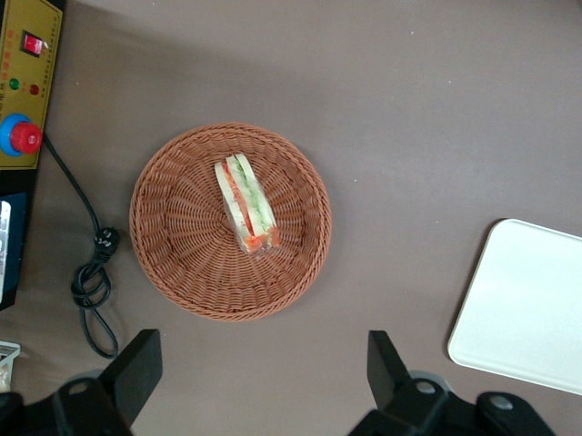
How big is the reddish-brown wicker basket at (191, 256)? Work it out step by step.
Physical size ≈ 29.2 cm
Opposite edges: (131, 229), (330, 214)
Size in the image = √((330 − 131)² + (229 − 214)²) = 200 px
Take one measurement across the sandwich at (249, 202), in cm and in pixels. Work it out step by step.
Physical size ≈ 5.4 cm
Opposite edges: (226, 211), (264, 197)
Size in the image = √((264 − 226)² + (211 − 197)²) = 40 px
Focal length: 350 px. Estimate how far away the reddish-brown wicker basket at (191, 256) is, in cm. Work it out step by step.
Depth = focal length × physical size / size in the image = 350 × 29.2 / 200 = 51.1 cm
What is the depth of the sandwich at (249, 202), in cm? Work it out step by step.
Depth = focal length × physical size / size in the image = 350 × 5.4 / 40 = 47.3 cm
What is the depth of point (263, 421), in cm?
62.5
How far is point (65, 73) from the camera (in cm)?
52.4
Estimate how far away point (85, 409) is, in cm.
9.4
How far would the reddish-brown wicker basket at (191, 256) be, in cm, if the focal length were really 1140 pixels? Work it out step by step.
Depth = focal length × physical size / size in the image = 1140 × 29.2 / 200 = 166.4 cm
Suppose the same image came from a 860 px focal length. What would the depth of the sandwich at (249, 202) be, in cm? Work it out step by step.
Depth = focal length × physical size / size in the image = 860 × 5.4 / 40 = 116.1 cm
